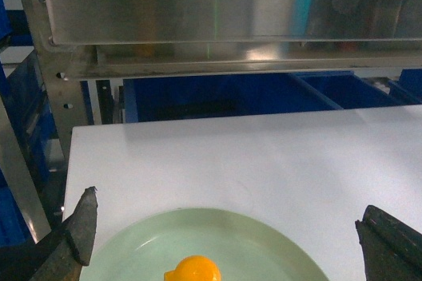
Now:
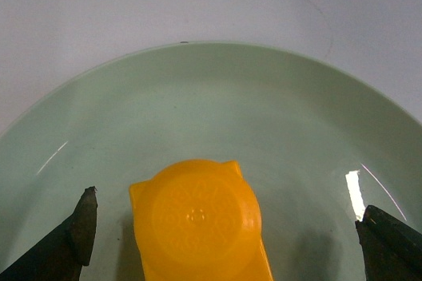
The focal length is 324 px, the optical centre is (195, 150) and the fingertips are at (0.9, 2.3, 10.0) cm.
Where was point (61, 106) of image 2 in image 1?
[119, 242]
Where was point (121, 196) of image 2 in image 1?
out of view
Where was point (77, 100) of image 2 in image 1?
[126, 239]
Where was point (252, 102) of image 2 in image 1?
[216, 237]
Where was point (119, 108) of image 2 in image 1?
[146, 243]
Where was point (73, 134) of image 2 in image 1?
[122, 258]
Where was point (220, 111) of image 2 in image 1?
[200, 242]
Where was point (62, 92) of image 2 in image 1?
[121, 234]
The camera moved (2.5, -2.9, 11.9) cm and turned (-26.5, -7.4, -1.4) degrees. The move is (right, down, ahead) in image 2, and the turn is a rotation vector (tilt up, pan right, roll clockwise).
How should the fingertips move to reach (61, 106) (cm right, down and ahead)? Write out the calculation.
In image 1: (119, 242)
Lens distortion: small
With the camera's turn undone = (119, 242) rotated by (26.5, 7.4, 1.4) degrees = (164, 87)
Parallax in x = 164 - 61 = 103 px
Pixels from centre = 164 - 195 = -31 px
Depth = (focal length * move right - pixels from centre * move ahead) / parallax = (324 * 2.5 - (-31) * 11.9) / 103 = (810 - (-368.9)) / 103 = 1178.9 / 103 = 11.4 cm
Right of the camera = (x - centre x) * depth / focal length = (61 - 195) * 11.4 / 324 = -4.7 cm
Down from the camera = (y - centre y) * depth / focal length = (106 - 150) * 11.4 / 324 = -1.5 cm
From the fingertips = (right, down, depth) - fingertips = (-4.7, -1.5, 11.4) - (0.9, 2.3, 10.0) = (-5.6, -3.8, 1.4) cm
Between the fingers? no
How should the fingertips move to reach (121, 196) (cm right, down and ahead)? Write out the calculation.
In image 1: out of view, so can't triangulate
Depth ~ 11.9 cm
Right of the camera = (x - centre x) * depth / focal length = (121 - 195) * 11.9 / 324 = -2.7 cm
Down from the camera = (y - centre y) * depth / focal length = (196 - 150) * 11.9 / 324 = 1.7 cm
From the fingertips = (right, down, depth) - fingertips = (-2.7, 1.7, 11.9) - (0.9, 2.3, 10.0) = (-3.6, -0.6, 1.9) cm
Between the fingers? no
